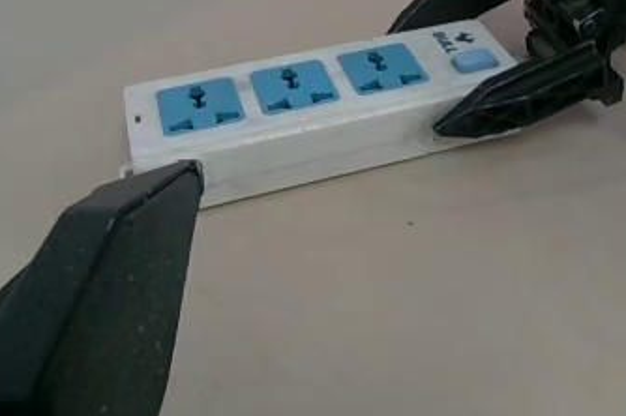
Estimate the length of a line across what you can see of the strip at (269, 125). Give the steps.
Real size: about 15.2 cm
Opposite edges: (132, 153), (476, 84)
Size in pixels = sqrt((476 - 132)^2 + (153 - 84)^2) = 351 px
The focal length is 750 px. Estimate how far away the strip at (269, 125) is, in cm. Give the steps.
Distance from the camera = focal length * real size / size in pixels = 750 * 15.2 / 351 = 32.5 cm
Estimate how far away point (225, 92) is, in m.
0.333
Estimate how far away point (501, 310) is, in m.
0.280
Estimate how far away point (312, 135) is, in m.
0.318
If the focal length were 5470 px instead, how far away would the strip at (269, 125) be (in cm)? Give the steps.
Distance from the camera = focal length * real size / size in pixels = 5470 * 15.2 / 351 = 236.9 cm
